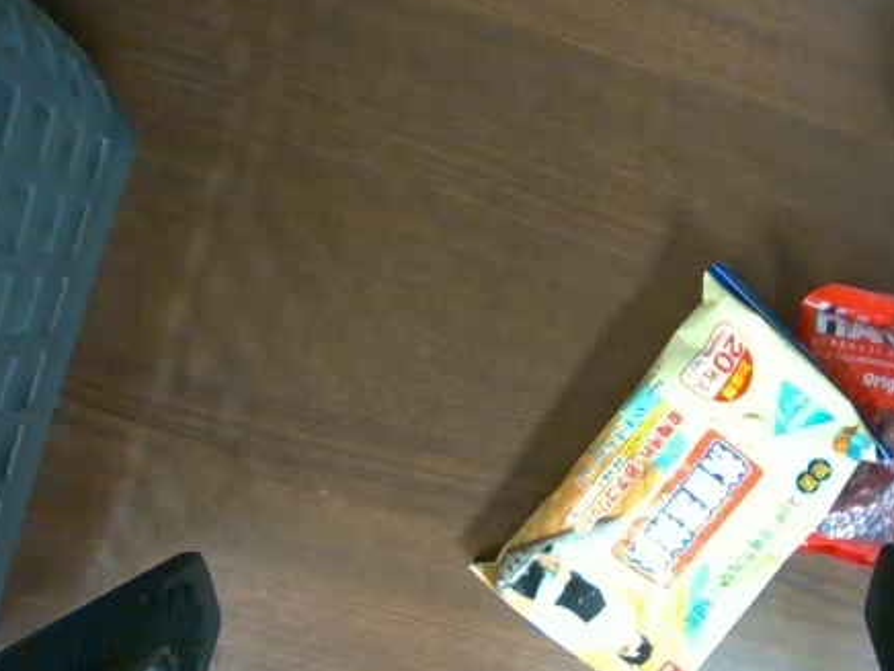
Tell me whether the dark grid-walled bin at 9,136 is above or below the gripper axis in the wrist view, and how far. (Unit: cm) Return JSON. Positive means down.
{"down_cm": -3.8}

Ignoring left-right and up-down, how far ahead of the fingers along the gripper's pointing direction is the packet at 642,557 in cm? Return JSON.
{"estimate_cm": 19.3}

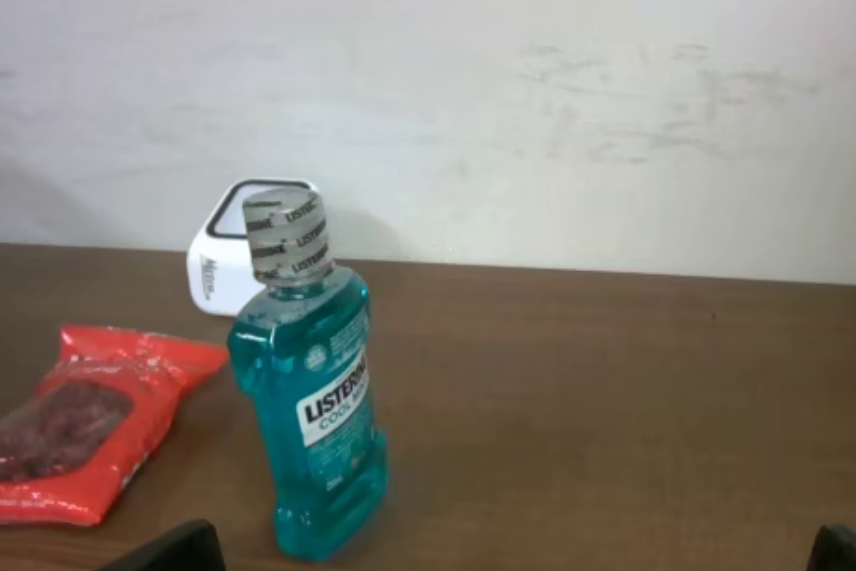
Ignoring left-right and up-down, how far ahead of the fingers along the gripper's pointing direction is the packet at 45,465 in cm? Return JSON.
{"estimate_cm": 18.0}

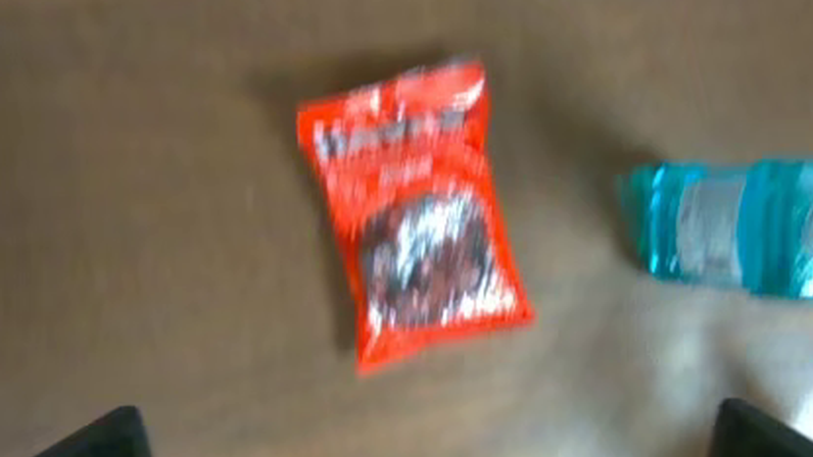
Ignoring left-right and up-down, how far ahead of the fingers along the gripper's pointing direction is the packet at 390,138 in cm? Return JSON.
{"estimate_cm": 27.1}

